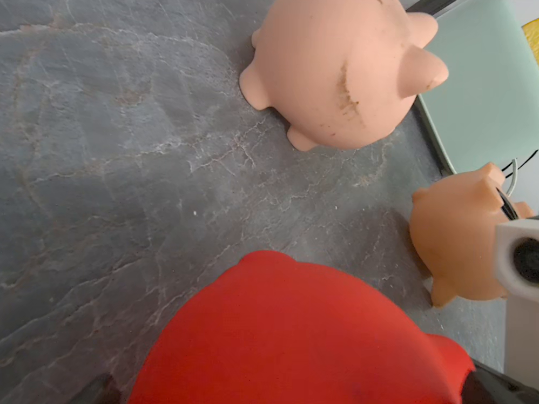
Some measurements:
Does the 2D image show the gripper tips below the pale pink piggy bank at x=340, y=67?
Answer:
yes
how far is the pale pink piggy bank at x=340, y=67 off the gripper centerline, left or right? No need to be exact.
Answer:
right: 3 centimetres
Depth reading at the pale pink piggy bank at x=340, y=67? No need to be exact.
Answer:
21 centimetres
